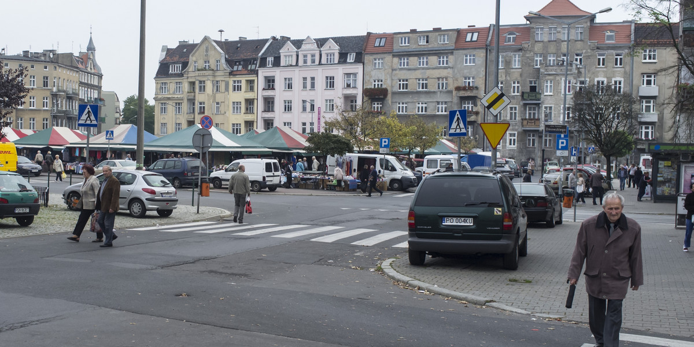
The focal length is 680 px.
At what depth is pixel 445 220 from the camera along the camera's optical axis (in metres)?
11.2

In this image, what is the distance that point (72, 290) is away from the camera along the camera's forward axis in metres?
8.79

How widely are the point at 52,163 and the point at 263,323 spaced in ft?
167

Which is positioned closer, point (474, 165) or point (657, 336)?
point (657, 336)

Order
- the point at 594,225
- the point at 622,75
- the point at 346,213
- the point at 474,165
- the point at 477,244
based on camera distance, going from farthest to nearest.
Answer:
the point at 622,75 > the point at 474,165 > the point at 346,213 > the point at 477,244 > the point at 594,225

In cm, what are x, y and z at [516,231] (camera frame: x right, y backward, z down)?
(285, -1138, 97)

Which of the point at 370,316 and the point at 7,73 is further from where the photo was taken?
the point at 7,73

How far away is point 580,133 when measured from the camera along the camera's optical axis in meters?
50.8

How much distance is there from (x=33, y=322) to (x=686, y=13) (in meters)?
24.7

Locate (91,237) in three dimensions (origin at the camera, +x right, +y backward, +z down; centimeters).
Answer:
(-582, -1541, 147)

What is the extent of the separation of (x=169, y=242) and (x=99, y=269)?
13.6 feet

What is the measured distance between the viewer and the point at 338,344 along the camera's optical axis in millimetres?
6410

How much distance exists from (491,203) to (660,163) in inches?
1023

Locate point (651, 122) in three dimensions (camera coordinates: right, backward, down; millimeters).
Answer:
(33679, -74812, -5597)

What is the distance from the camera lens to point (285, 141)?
5147 centimetres

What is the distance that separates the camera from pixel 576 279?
239 inches

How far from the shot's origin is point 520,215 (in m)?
12.2

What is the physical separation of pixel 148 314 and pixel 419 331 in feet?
9.74

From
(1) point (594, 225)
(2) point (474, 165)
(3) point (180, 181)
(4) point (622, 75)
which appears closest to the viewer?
(1) point (594, 225)

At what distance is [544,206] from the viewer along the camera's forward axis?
20562 millimetres

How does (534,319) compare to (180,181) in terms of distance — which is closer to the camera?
(534,319)

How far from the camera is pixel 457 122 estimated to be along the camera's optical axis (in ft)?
52.6

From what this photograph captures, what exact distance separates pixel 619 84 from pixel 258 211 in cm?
6105
